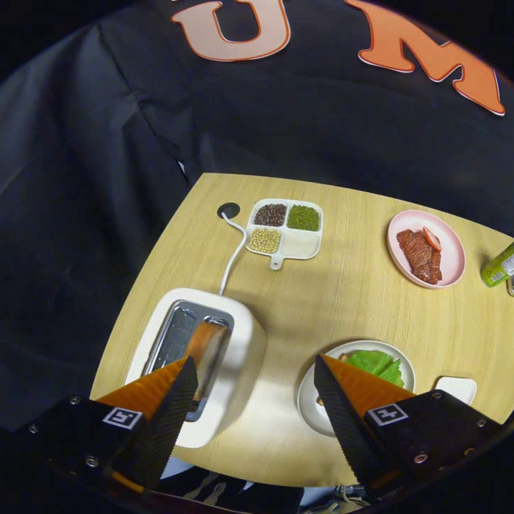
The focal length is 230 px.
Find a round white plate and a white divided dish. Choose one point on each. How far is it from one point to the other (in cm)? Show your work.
Round white plate: pixel (310, 410), depth ≈ 30.3 cm
White divided dish: pixel (300, 246), depth ≈ 47.0 cm
Offset across the image ≈ 31.4 cm
Depth offset = 47.0 - 30.3 = 16.7 cm
Straight-line distance = √(offset across the image² + depth offset²) = √(31.4² + 16.7²) = 35.6 cm
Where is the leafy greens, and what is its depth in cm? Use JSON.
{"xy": [381, 365], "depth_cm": 31.4}
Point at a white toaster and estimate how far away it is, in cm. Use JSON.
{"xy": [242, 357], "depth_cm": 22.8}
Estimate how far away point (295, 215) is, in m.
0.516
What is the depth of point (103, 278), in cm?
75.6
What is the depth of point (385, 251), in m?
0.459
